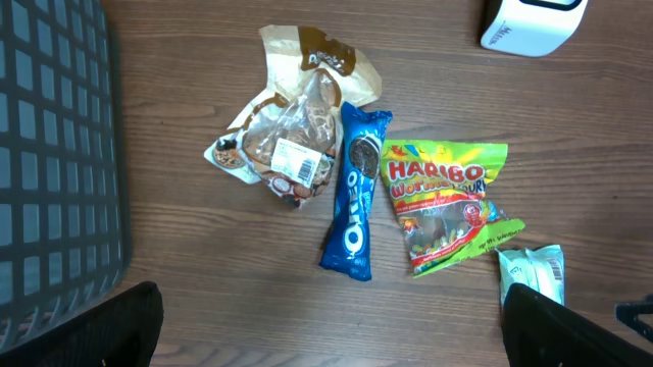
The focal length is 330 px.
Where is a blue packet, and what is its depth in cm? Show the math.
Pixel: (345, 256)
Endpoints: (345, 272), (368, 113)
Size in pixels = sqrt((368 - 345)^2 + (272 - 113)^2) = 161 px
Actual size: about 18.0 cm
Distance = focal length * actual size / size in pixels = 330 * 18.0 / 161 = 36.9 cm
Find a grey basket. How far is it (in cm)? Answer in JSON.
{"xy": [64, 214], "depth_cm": 26.4}
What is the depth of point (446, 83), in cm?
41.2
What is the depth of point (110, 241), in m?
0.328
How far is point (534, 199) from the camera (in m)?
0.405
